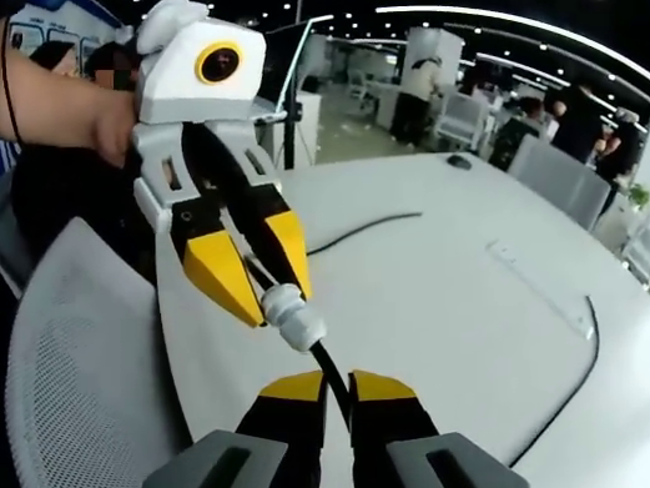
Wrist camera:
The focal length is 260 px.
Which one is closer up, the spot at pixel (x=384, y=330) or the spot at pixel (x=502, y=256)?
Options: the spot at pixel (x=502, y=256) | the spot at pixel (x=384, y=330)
the spot at pixel (x=384, y=330)
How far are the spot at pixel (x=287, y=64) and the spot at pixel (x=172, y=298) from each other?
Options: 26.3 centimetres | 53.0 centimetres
53.0 centimetres
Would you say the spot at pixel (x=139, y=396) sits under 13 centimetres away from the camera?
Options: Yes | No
No
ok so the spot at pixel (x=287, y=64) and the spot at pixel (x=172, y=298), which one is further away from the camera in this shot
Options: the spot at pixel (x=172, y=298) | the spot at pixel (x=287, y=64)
the spot at pixel (x=287, y=64)
